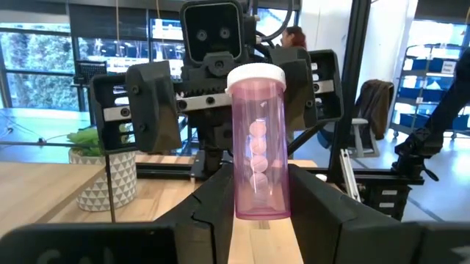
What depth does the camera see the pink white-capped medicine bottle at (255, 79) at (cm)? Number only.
10.2
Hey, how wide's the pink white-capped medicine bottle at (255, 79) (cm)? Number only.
2.2
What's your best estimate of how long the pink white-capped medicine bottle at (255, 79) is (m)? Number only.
0.064
